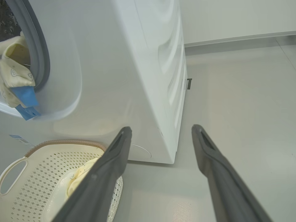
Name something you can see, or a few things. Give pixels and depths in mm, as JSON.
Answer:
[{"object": "big white front-loading washing machine", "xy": [150, 77], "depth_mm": 242}]

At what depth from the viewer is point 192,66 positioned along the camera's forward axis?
0.742m

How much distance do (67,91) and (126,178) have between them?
0.288 m

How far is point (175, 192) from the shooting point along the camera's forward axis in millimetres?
383

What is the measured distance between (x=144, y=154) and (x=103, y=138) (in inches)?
4.37

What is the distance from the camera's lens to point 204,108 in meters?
0.544

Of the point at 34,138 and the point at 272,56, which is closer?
the point at 34,138

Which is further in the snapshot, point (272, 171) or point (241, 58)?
point (241, 58)

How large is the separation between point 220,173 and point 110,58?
18.5 cm

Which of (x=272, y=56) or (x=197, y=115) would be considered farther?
(x=272, y=56)

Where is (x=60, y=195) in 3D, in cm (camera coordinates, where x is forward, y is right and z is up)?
(48.2, -27.0, -26.2)

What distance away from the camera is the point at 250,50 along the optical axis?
71.5 centimetres

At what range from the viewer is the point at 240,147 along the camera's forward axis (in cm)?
40.9

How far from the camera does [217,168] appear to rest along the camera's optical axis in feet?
0.228

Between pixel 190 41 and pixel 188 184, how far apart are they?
62.3 centimetres

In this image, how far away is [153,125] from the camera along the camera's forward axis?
0.954ft

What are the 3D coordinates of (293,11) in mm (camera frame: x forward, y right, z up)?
(538, 599, 412)

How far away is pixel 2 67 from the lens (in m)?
0.281
